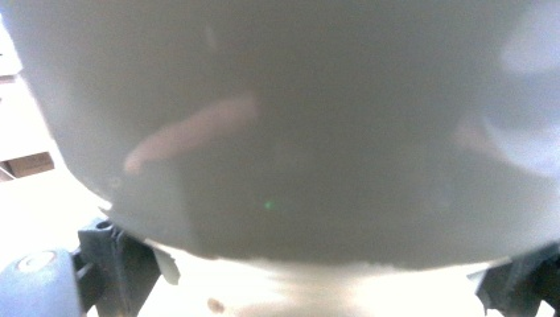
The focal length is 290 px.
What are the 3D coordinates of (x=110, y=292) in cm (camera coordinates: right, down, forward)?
(-4.7, 3.7, 7.8)

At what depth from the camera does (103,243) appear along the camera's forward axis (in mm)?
75

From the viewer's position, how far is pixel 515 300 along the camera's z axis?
7.6cm

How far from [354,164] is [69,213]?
378 mm

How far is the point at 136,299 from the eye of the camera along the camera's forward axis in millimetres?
82

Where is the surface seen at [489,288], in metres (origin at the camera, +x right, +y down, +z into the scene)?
(0.059, 0.036, 0.079)

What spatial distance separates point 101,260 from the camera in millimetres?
77

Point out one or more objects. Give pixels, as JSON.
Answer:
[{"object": "tumbler", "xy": [297, 132]}]

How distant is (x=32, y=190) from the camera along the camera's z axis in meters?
0.375

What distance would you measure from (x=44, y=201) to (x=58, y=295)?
378mm

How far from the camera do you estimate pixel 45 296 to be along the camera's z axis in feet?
0.199

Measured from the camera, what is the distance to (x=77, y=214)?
320 mm

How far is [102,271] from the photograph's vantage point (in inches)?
3.04

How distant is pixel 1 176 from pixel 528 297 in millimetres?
1927
